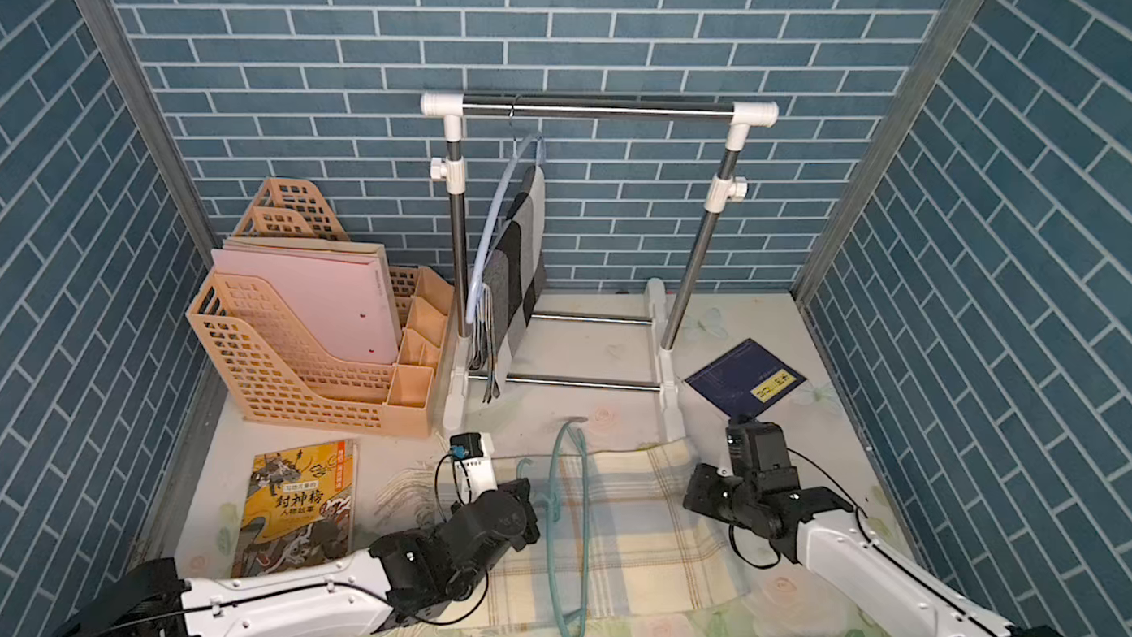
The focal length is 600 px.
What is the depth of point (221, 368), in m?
0.920
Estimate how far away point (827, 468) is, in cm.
79.8
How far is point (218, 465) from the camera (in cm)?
98.6
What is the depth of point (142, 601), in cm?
43.6
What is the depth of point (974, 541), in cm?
83.2
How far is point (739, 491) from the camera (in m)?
0.739
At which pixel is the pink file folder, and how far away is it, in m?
(344, 307), 0.923 m
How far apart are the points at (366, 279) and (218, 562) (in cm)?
46.9
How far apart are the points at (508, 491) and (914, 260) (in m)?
0.758
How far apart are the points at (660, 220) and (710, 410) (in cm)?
36.7
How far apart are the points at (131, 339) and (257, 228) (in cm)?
26.0
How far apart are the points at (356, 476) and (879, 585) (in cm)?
71.2
